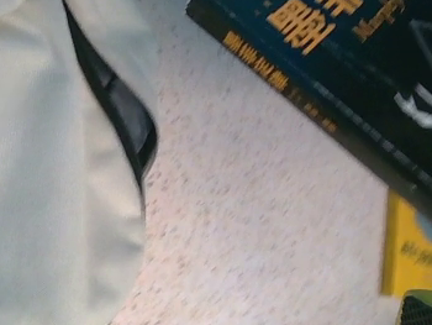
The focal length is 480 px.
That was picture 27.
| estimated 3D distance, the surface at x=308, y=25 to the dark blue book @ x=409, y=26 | 5.2 cm. |
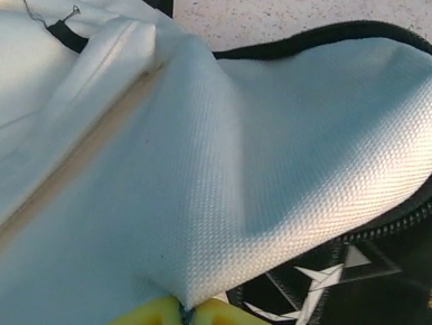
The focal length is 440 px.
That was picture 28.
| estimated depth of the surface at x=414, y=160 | 10.1 cm. |
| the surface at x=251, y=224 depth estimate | 9.6 cm. |
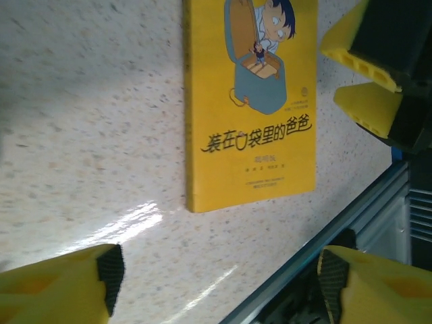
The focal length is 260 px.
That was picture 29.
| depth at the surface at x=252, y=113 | 23.4 cm. |
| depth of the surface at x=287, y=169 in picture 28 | 10.5 cm. |
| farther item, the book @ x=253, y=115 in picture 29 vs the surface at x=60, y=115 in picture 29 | The book @ x=253, y=115 in picture 29. |
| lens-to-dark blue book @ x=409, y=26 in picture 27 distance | 23.9 cm. |
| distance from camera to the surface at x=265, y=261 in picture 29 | 29.3 cm. |
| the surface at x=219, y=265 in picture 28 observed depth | 9.1 cm. |
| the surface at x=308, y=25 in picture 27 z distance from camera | 23.0 cm. |
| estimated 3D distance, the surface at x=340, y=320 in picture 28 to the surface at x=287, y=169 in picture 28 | 7.2 cm. |
